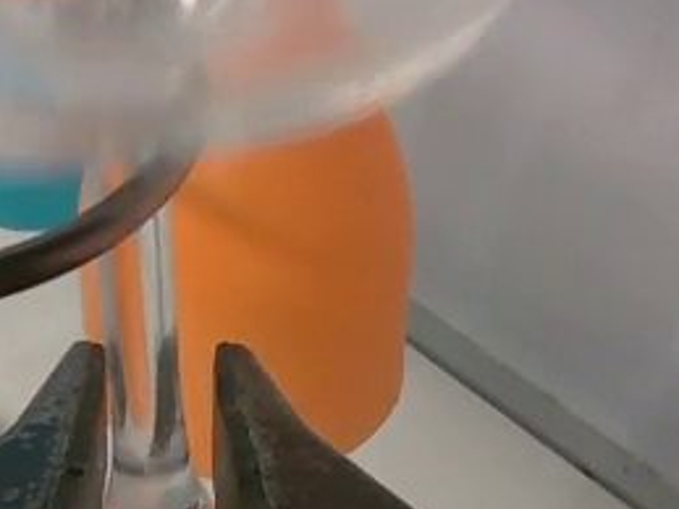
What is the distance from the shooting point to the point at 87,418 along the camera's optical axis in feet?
0.364

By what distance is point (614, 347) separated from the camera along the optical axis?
0.483 metres

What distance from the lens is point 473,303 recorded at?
0.530 metres

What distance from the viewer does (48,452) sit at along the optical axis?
9.8cm

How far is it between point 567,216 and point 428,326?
0.360 ft

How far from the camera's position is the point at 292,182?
20.2cm

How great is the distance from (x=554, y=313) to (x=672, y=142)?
114 mm

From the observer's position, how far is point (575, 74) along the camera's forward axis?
42.1cm

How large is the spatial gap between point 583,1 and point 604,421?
0.681 ft

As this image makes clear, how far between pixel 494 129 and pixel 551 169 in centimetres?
3.0

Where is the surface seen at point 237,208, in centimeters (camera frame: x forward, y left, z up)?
(20.0, 2.0, 0.9)

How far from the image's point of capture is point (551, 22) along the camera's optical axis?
416 millimetres

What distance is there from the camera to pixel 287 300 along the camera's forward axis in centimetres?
21.2

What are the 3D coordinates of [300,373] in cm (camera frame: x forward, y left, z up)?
(22.7, 0.9, -2.6)

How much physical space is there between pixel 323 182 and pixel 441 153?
0.960ft

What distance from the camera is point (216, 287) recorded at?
0.684ft

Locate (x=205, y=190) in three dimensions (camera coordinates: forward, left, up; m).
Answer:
(0.198, 0.026, 0.013)
